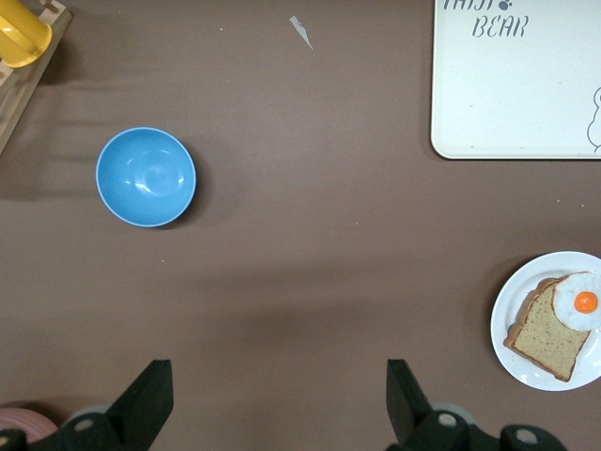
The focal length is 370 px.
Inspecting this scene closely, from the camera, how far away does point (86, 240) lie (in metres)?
0.548

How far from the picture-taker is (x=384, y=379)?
1.904 ft

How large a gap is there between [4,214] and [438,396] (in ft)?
2.396

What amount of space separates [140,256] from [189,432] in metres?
0.295

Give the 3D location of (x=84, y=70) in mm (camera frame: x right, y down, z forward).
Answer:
(-319, -230, 524)

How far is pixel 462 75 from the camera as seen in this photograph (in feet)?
1.770

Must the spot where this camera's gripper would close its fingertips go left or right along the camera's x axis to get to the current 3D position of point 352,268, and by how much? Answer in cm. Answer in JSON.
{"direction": "right", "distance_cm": 8.6}

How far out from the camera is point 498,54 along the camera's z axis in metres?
0.538

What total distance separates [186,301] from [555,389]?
593 millimetres

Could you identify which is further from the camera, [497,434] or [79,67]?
[497,434]

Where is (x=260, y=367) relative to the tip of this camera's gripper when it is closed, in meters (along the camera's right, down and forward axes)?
(-0.057, 0.156, 0.410)

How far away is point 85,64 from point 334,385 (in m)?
0.613

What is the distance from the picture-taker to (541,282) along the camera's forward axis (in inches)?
21.98

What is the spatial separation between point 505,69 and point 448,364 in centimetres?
46.4

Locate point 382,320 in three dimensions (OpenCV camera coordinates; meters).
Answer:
(0.125, 0.144, 0.572)

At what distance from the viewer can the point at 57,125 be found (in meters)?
0.530

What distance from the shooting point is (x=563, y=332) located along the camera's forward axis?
53.9 cm

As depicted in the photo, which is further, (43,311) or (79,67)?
(43,311)

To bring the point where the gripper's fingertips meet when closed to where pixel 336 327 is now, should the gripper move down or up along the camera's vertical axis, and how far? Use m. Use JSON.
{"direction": "down", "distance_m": 0.091}

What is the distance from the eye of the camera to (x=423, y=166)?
0.551 meters

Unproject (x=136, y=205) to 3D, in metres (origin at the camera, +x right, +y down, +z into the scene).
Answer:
(-0.240, -0.035, 0.522)

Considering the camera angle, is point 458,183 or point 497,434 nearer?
point 458,183

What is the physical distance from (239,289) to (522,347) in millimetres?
439

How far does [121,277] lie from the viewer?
0.555m

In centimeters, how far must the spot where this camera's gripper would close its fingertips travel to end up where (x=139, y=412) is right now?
6.2
